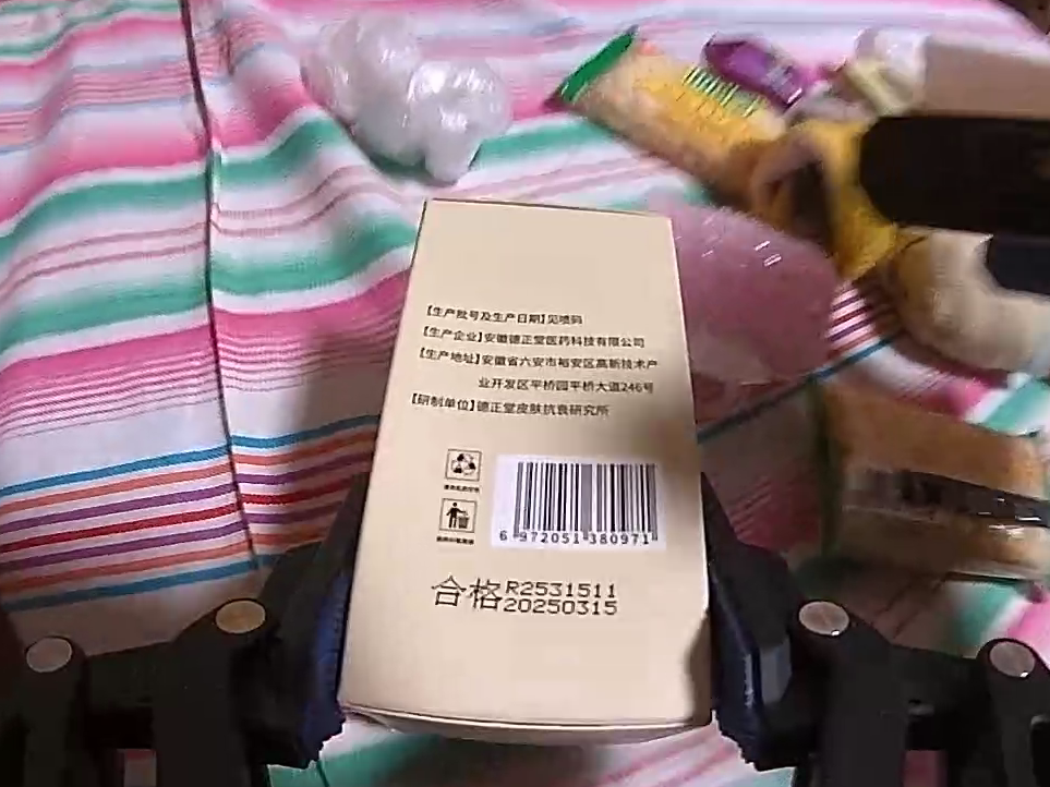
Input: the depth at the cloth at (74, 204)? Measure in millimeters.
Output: It's roughly 185 millimeters from the lens.
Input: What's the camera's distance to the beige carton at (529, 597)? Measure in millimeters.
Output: Maybe 85 millimeters.
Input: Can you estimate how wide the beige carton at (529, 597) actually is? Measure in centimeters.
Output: My estimate is 4.9 centimeters.
